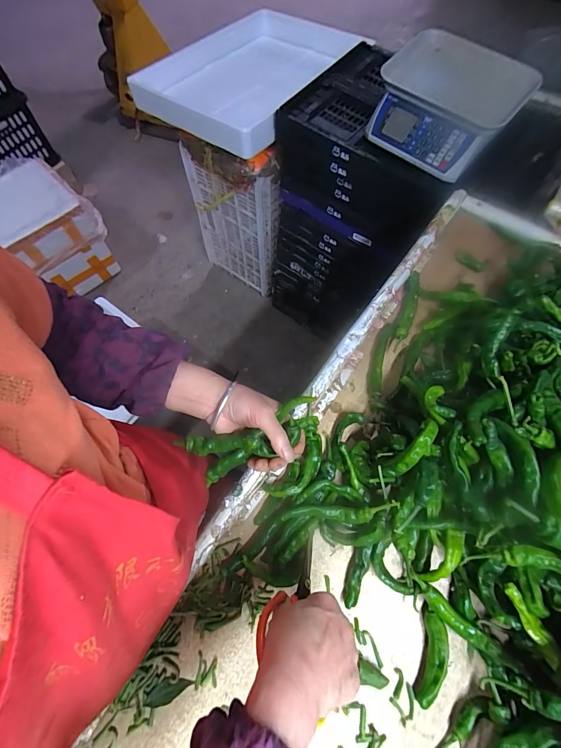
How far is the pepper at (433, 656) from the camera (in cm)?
38.9
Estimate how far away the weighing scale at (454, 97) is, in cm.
73.2
